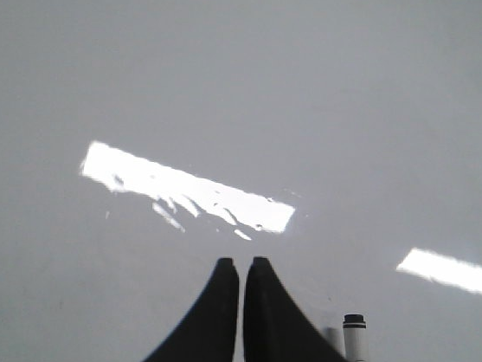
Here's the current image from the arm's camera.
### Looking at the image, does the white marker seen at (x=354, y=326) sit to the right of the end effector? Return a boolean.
true

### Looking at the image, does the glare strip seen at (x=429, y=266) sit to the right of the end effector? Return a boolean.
true

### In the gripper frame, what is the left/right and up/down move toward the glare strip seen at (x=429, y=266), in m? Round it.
right: 0.16 / down: 0.14

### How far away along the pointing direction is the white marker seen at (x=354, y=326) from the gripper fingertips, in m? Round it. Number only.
0.13

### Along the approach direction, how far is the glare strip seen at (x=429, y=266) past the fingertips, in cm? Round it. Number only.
22

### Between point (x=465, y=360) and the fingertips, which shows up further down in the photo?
point (x=465, y=360)

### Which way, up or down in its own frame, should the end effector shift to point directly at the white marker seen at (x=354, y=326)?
down

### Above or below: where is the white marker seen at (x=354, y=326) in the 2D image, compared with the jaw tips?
below

